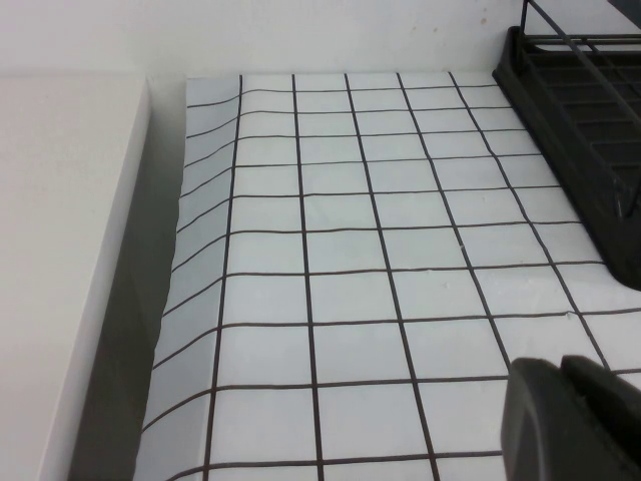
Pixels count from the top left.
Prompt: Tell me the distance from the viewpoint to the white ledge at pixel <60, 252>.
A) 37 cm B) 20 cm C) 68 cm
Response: A

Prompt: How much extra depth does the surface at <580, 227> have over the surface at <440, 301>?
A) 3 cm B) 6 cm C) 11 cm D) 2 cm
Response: B

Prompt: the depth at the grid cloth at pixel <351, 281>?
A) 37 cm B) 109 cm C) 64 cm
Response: A

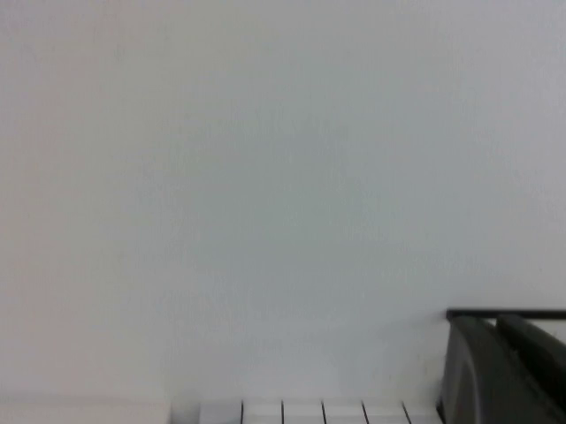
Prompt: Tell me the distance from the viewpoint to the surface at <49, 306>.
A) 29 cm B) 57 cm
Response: B

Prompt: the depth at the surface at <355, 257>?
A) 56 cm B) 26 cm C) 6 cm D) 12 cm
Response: A

